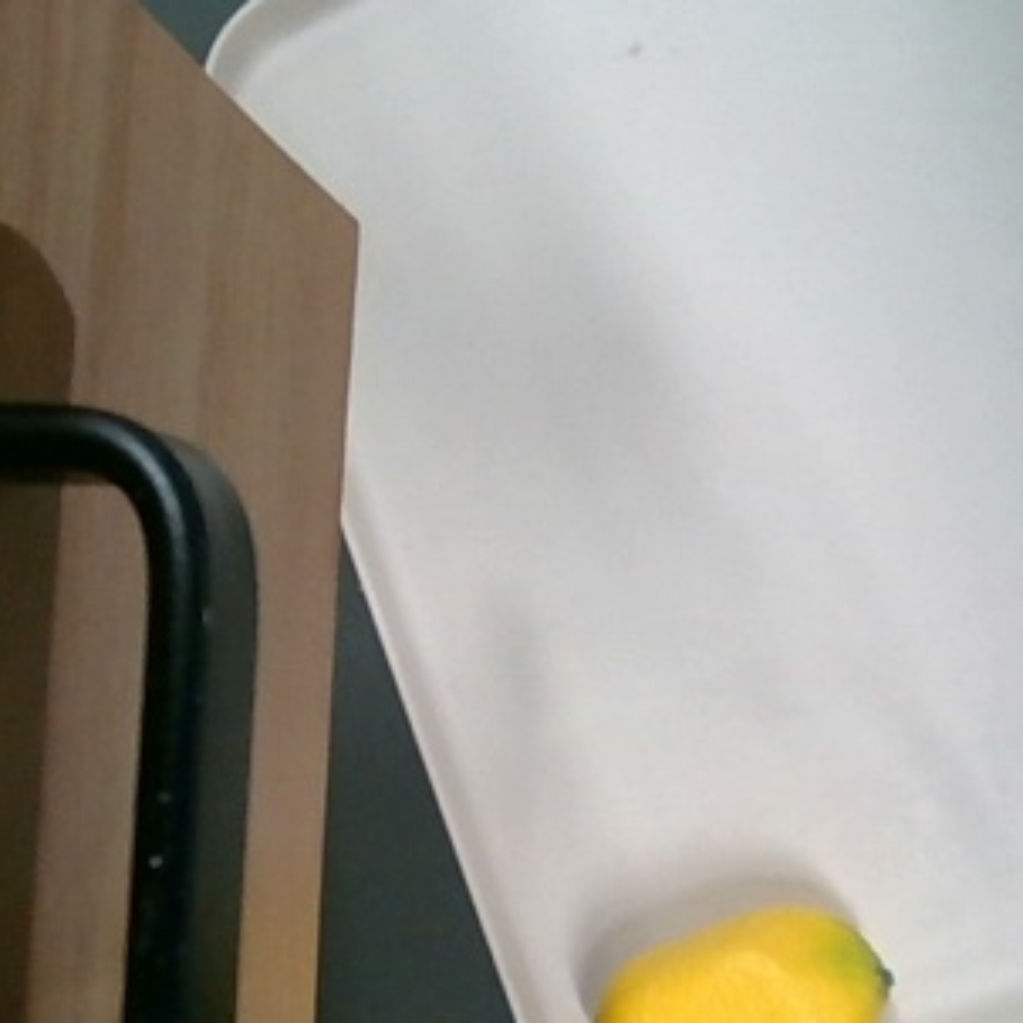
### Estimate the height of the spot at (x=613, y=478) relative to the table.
0.0 inches

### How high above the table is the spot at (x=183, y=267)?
8.5 inches

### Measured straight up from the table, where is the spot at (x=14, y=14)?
9.9 inches

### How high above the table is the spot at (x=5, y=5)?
10.0 inches

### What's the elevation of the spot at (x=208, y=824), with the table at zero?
10.6 inches

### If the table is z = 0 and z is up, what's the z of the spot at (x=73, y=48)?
9.5 inches

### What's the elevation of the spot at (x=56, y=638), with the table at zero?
9.7 inches

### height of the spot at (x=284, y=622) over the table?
7.3 inches

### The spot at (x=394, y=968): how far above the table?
0.0 inches

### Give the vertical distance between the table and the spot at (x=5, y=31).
10.0 inches

